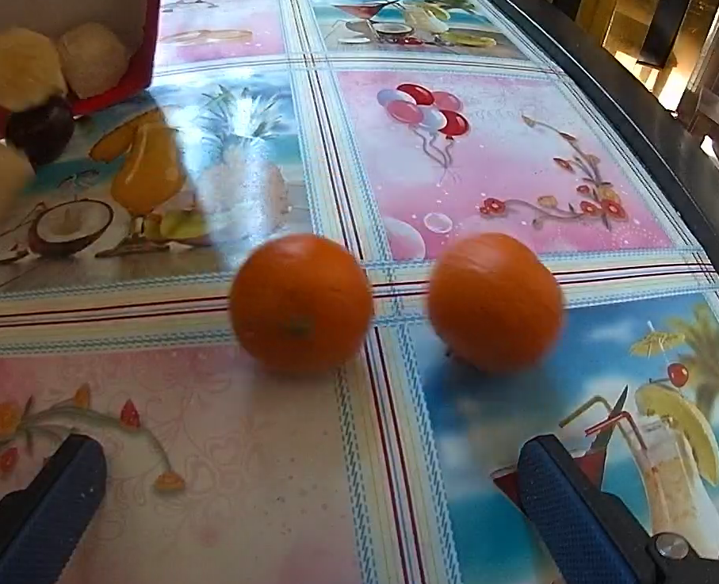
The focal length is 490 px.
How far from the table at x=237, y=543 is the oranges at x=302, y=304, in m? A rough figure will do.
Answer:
0.05
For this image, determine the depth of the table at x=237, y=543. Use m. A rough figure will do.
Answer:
0.09
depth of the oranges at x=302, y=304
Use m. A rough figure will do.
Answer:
0.10
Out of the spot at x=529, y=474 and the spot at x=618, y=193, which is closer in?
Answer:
spot at x=529, y=474
